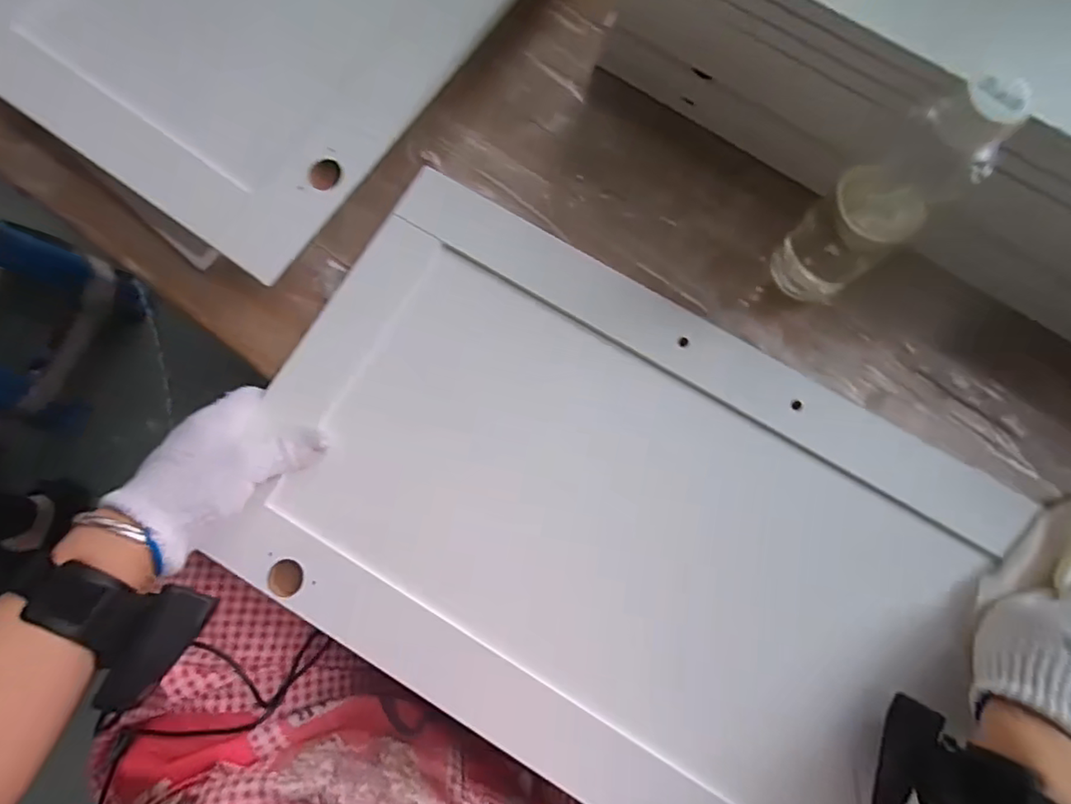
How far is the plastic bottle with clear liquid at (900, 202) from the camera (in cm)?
35.8
